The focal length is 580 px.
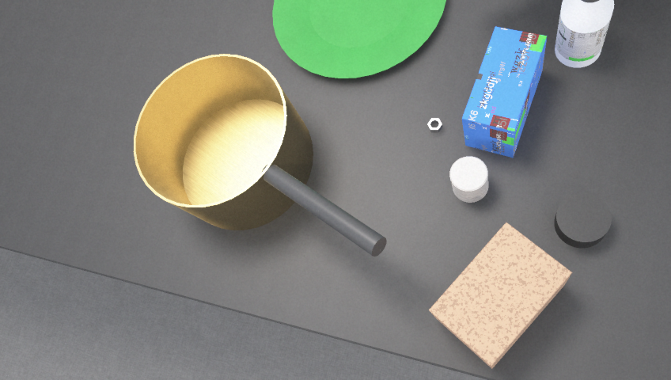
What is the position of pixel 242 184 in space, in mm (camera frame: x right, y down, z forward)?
(-126, -8, 787)

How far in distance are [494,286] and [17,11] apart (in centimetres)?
93.2

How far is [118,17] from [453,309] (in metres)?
0.718

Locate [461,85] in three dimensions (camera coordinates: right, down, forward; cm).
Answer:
(16.3, -13.6, 75.4)

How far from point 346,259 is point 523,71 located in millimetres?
302

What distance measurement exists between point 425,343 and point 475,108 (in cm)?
27.2

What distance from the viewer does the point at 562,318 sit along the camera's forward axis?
2.083ft

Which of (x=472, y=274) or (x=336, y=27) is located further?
(x=336, y=27)

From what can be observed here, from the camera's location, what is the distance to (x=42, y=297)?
1681 millimetres

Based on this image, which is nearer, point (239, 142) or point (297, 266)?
point (297, 266)

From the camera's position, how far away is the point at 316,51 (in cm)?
81.6

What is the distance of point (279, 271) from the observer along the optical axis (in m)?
0.738

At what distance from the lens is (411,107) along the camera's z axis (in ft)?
2.502

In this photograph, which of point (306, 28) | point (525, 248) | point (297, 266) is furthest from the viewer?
point (306, 28)

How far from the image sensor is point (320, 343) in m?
1.428

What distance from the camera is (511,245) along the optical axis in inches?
23.55

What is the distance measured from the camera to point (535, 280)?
0.581 metres
